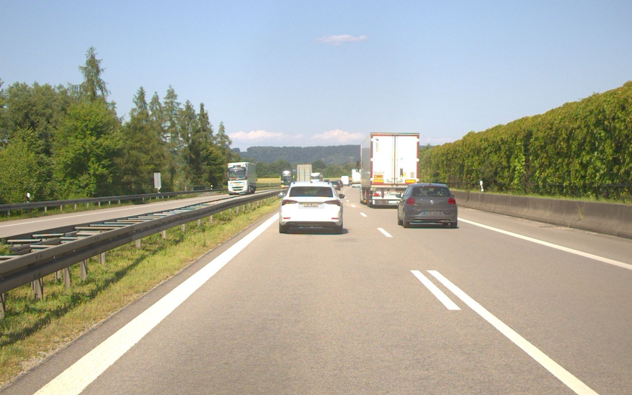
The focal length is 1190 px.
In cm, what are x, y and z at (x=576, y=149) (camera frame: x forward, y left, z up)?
(4863, -1060, 192)

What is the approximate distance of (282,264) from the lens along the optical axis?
20225 millimetres

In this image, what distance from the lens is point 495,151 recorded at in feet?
238

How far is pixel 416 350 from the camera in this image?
1036 centimetres

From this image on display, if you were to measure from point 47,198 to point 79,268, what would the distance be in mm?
50950

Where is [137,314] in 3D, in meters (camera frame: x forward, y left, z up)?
(12.96, 1.94, -1.26)

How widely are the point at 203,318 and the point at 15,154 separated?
49431 millimetres

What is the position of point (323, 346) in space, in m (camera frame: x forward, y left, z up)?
(10.57, -0.06, -1.31)

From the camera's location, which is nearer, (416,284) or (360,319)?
(360,319)

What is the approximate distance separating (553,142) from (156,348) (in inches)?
1755

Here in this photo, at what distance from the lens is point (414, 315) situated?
13.1m

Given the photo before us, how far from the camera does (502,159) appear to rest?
6985cm

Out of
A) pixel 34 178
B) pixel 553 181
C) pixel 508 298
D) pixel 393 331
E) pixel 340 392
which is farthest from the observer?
pixel 34 178

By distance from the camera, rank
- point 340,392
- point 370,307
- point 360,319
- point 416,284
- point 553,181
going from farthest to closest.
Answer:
point 553,181 > point 416,284 > point 370,307 > point 360,319 > point 340,392

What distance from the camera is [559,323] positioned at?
12353mm

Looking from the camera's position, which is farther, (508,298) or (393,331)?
(508,298)

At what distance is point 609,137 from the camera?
42.5 m

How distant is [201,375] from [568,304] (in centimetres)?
662

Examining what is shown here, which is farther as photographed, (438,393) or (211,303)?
(211,303)

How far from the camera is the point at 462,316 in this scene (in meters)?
12.9

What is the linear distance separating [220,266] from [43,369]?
10150 millimetres

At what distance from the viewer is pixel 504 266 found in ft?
65.8

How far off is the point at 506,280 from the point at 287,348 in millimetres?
7858
